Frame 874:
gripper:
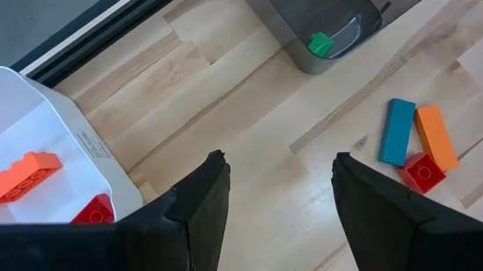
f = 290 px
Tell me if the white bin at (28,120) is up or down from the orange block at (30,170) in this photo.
up
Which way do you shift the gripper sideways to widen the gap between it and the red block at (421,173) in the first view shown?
left
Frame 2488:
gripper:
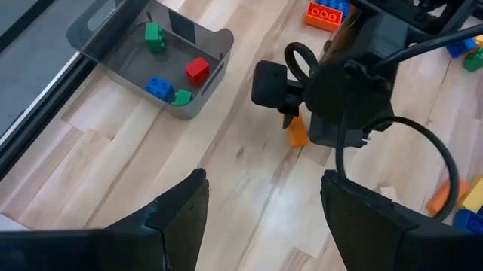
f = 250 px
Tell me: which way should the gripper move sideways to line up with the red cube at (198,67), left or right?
left
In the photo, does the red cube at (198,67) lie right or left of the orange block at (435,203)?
left
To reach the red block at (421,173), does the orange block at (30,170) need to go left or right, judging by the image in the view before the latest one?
right
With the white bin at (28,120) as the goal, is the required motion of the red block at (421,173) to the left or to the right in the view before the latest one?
left
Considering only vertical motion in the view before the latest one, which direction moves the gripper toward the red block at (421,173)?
down
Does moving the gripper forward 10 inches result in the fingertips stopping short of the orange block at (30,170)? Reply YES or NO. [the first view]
NO
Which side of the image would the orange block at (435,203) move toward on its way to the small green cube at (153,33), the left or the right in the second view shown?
left
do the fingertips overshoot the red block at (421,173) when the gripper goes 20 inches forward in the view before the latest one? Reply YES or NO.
YES
